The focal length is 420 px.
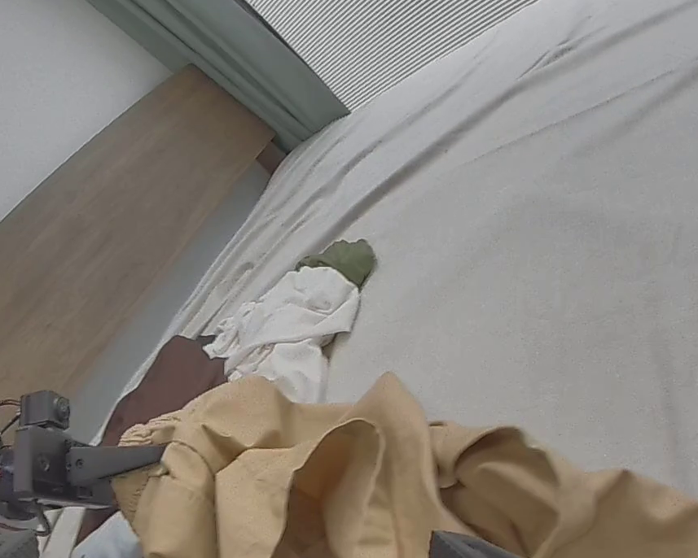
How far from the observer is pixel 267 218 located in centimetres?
102.3

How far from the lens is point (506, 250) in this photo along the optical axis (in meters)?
0.395

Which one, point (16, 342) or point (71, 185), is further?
point (71, 185)

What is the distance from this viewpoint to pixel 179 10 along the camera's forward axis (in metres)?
1.126

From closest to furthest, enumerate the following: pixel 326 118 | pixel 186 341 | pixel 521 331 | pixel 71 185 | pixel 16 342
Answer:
pixel 521 331 < pixel 186 341 < pixel 16 342 < pixel 71 185 < pixel 326 118

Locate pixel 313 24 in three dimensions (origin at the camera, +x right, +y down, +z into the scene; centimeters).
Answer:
(-7.5, -78.9, 123.3)

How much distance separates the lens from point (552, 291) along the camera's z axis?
0.325 m

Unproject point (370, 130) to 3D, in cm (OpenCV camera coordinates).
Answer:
(5.8, -34.4, 99.0)

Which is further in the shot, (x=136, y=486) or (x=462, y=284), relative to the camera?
(x=462, y=284)

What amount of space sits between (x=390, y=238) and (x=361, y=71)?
0.948 meters

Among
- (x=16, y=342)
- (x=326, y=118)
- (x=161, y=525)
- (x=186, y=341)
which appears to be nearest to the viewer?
(x=161, y=525)

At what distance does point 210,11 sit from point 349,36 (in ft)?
1.383

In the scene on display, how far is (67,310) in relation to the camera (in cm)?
81.8

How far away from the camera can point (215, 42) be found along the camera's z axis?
3.940 ft

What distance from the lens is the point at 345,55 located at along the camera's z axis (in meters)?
1.274

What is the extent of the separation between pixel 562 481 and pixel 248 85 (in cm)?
141.3

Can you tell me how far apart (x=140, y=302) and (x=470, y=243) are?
81.7cm

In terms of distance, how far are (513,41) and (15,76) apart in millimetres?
1262

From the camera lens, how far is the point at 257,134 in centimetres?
139.5

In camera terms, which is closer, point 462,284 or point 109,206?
point 462,284

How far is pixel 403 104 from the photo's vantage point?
0.963 m

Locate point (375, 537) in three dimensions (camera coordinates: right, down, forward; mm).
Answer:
(19, 128, 194)

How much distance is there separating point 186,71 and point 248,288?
3.107ft
